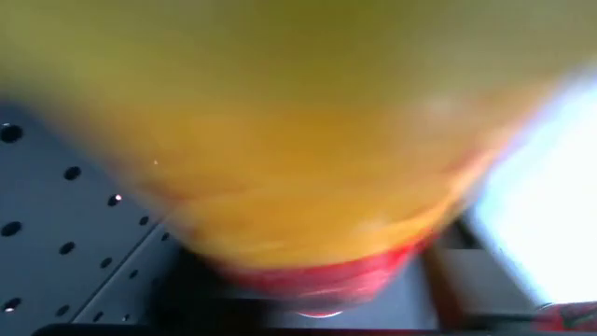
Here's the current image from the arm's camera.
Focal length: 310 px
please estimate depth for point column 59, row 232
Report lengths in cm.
Roughly 11.4 cm.

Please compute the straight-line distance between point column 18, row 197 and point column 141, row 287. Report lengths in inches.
Somewhere around 3.8 in.

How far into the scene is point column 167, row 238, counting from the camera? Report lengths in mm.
Somewhere near 174 mm.

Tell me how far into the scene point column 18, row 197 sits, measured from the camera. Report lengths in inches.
Looks like 3.8 in.

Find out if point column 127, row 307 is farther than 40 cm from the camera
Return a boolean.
false

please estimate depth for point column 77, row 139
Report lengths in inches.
Point column 77, row 139 sits about 4.1 in away.

